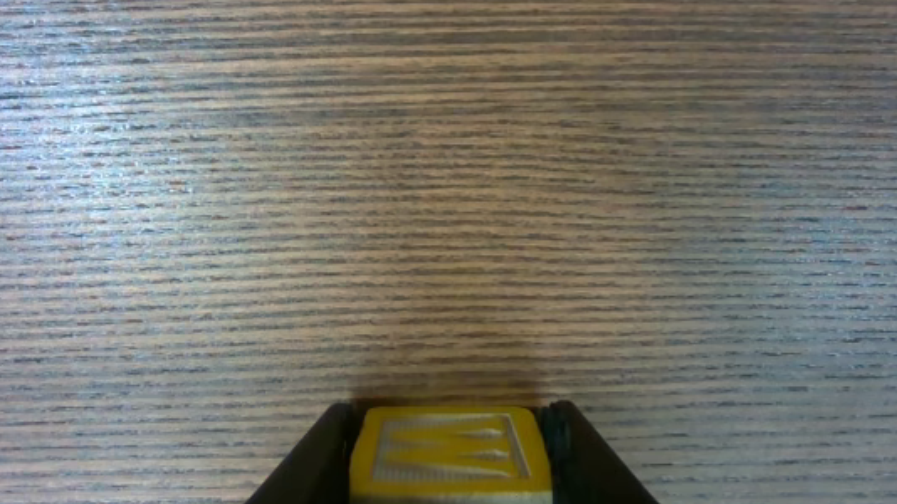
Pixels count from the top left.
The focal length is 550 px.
From the wrist camera view, how far is the pale wooden cube at column 451, row 467 from the fingertips? Report lengths in millimeters.
Answer: Estimated at 17mm.
